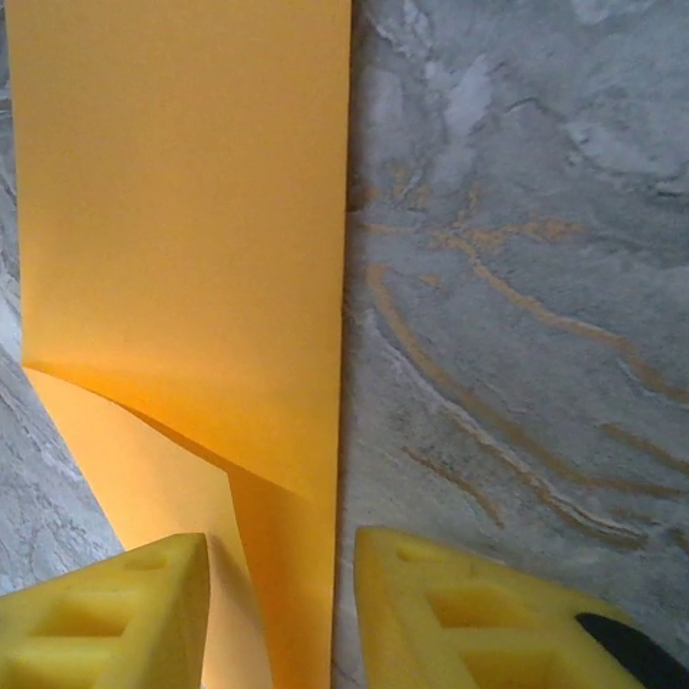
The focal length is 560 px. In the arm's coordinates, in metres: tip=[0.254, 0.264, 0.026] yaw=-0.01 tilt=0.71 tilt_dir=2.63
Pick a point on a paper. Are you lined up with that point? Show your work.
Paper: pixel (183, 125)
Where the gripper would land if lowered straight down: (313, 536)
Error right in the image ≈ -0.025 m
Error up in the image ≈ 0.075 m
Image right, in the arm's axes = (cos(yaw), sin(yaw)) = (cos(-0.01), sin(-0.01)) = (1.000, -0.010)
Image up, in the arm's axes = (-sin(yaw), cos(yaw)) = (0.010, 1.000)
Move = error right × image right + error up × image up = -0.025 × (1.000, -0.010) + 0.075 × (0.010, 1.000) = (-0.024, 0.075) m
Goal = tip + move = (0.254, 0.264) + (-0.024, 0.075) = (0.230, 0.339) m
Length of the move = √((-0.024)² + 0.075²) = 0.079 m
Lined up (within 0.02 m)? 0.079 ≥ 0.02, so no
